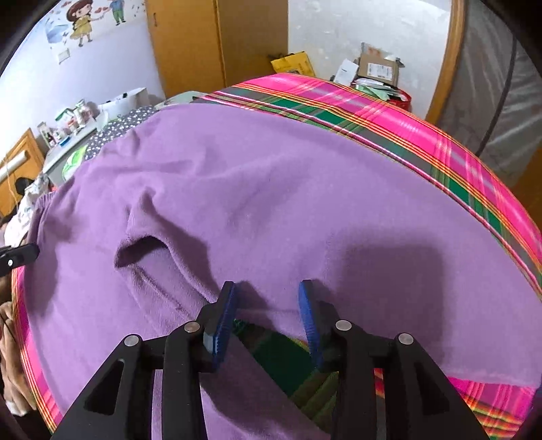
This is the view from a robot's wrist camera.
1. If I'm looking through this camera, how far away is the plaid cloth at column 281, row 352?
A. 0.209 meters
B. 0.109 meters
B.
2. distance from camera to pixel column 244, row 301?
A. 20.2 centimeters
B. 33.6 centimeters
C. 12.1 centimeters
C.
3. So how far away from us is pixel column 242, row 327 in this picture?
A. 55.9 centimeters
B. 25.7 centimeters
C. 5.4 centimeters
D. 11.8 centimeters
D.
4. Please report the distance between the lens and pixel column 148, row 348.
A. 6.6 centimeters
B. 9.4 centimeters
A.
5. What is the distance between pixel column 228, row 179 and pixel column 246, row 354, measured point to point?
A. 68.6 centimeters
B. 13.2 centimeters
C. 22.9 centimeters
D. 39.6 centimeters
B.
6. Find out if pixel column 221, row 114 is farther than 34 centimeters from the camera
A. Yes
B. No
B.
